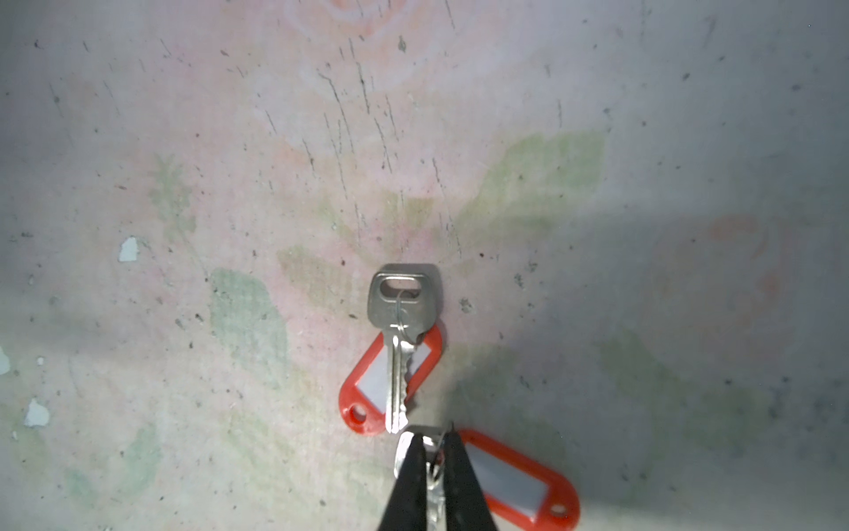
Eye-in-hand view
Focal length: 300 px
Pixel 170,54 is 0.0 centimetres above the table.
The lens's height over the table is 10.4 centimetres.
